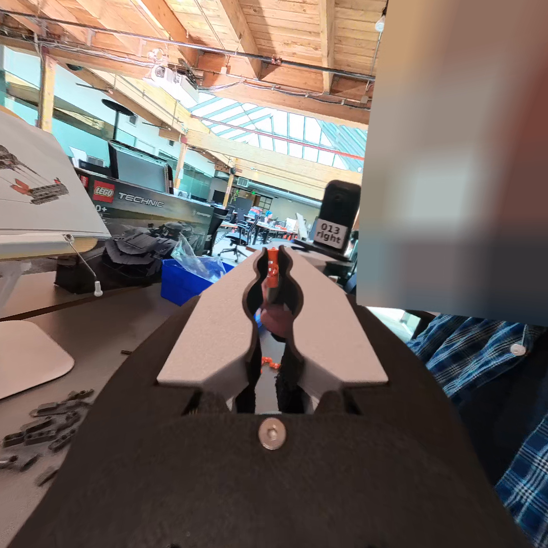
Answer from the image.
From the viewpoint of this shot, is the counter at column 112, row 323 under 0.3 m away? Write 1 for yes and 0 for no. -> 0
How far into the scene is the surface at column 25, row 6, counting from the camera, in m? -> 4.217 m, roughly.
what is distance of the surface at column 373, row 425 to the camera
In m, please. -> It's about 0.051 m away.
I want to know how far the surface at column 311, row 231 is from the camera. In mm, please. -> About 4864 mm from the camera.
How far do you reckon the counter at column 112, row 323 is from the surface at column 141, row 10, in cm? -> About 535.2 cm apart.
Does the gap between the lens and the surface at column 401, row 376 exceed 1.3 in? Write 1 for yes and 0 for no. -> 1
